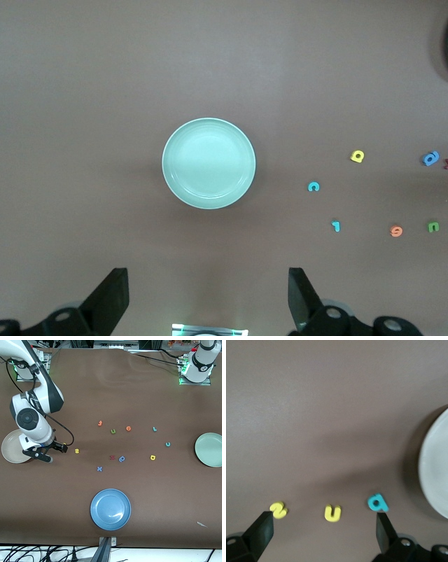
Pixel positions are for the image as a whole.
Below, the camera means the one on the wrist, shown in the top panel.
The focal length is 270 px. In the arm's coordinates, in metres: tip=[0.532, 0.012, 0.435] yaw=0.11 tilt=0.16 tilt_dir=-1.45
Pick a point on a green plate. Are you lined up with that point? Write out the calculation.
Green plate: at (208, 163)
Going straight down, the gripper lands at: (220, 149)
Error right in the picture ~ -0.027 m
Error up in the picture ~ -0.031 m
Picture right, in the arm's axes = (cos(yaw), sin(yaw)) = (cos(0.11), sin(0.11)) = (0.994, 0.110)
Picture up, in the arm's axes = (-sin(yaw), cos(yaw)) = (-0.110, 0.994)
Move = error right * picture right + error up * picture up = -0.027 * (0.994, 0.110) + (-0.031) * (-0.110, 0.994) = (-0.023, -0.034) m
Target = tip + move = (0.532, 0.012) + (-0.023, -0.034) = (0.509, -0.022) m
Distance to move = sqrt((-0.023)**2 + (-0.034)**2) = 0.041 m
Lined up (within 0.02 m)? 0.041 >= 0.02, so no
